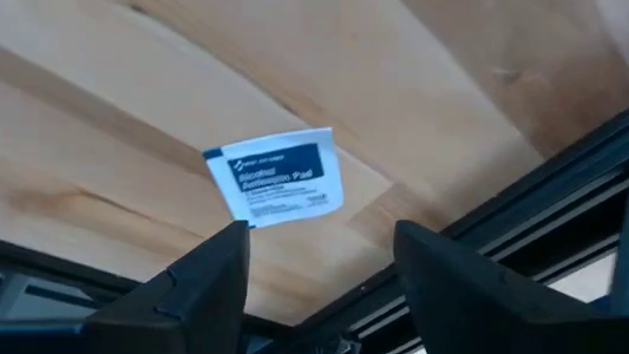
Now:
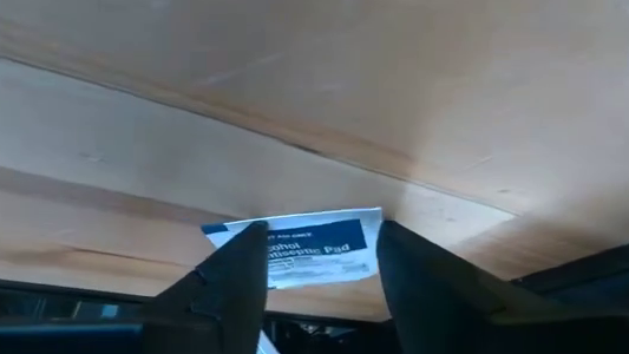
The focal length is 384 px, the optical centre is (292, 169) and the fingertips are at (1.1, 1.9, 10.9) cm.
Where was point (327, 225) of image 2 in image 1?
[295, 148]
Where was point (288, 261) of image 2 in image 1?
[266, 191]
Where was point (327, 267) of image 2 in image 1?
[296, 198]
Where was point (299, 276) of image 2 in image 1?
[274, 211]
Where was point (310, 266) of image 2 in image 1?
[283, 197]
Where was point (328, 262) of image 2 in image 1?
[296, 192]
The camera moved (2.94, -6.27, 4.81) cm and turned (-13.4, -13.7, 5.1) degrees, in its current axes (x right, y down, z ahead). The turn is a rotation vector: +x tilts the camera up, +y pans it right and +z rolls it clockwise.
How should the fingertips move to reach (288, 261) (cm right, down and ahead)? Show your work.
In image 1: (266, 191)
Lens distortion: small
Corrected for the turn = (266, 191) rotated by (13.4, 13.7, -5.1) degrees = (357, 98)
Shift in y = 98 - 261 = -163 px
Pixels from centre = 98 - 169 = -71 px
Depth = (focal length · move down - pixels from centre · move ahead) / shift = (384 · (-6.27) - (-71) · 4.81) / (-163) = (-2407.68 - (-341.51)) / (-163) = -2066.17 / (-163) = 12.7 cm
Right of the camera = (x - centre x) · depth / focal length = (288 - 292) · 12.7 / 384 = -0.1 cm
Down from the camera = (y - centre y) · depth / focal length = (261 - 169) · 12.7 / 384 = 3.0 cm
Offset = (right, down, depth) - fingertips = (-0.1, 3.0, 12.7) - (1.1, 1.9, 10.9) = (-1.2, 1.1, 1.8) cm
Between the fingers? maybe
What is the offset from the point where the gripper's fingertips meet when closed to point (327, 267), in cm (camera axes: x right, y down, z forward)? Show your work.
In image 1: (296, 198)
Lens distortion: small
Corrected for the turn = (296, 198) rotated by (13.4, 13.7, -5.1) degrees = (389, 102)
Shift in y = 102 - 267 = -165 px
Pixels from centre = 102 - 169 = -67 px
Depth = (focal length · move down - pixels from centre · move ahead) / shift = (384 · (-6.27) - (-67) · 4.81) / (-165) = (-2407.68 - (-322.27)) / (-165) = -2085.41 / (-165) = 12.6 cm
Right of the camera = (x - centre x) · depth / focal length = (327 - 292) · 12.6 / 384 = 1.1 cm
Down from the camera = (y - centre y) · depth / focal length = (267 - 169) · 12.6 / 384 = 3.2 cm
Offset = (right, down, depth) - fingertips = (1.1, 3.2, 12.6) - (1.1, 1.9, 10.9) = (0.0, 1.3, 1.7) cm
Between the fingers? no
